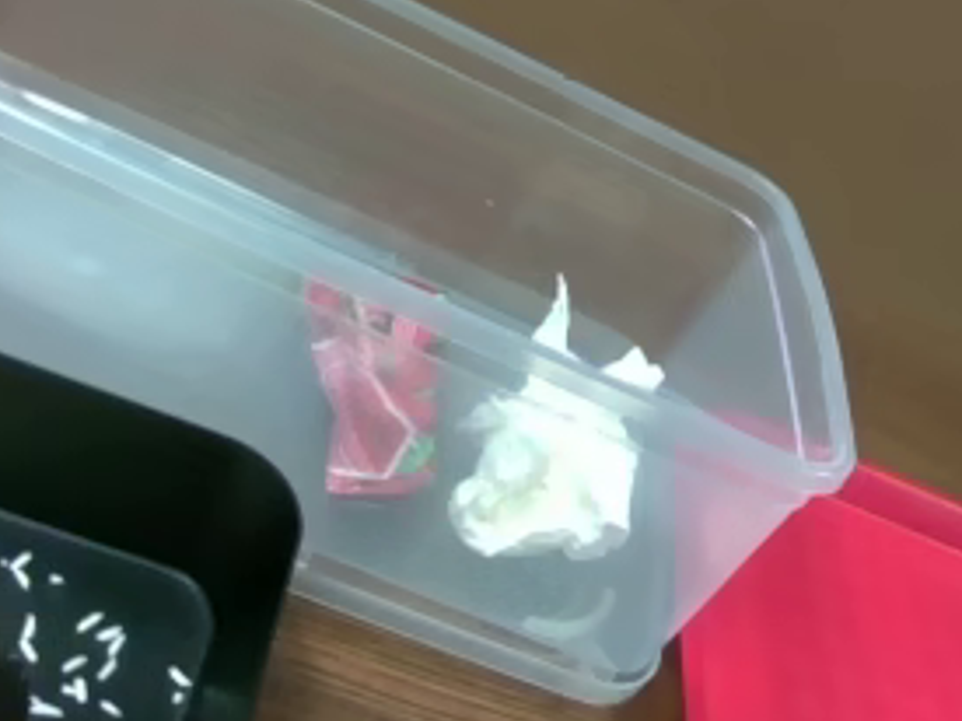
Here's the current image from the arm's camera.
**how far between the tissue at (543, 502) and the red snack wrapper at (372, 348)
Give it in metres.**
0.061 metres

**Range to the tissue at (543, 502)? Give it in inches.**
11.3 inches

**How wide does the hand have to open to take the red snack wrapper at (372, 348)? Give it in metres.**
0.027 metres

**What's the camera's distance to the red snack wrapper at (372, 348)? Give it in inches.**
10.4 inches

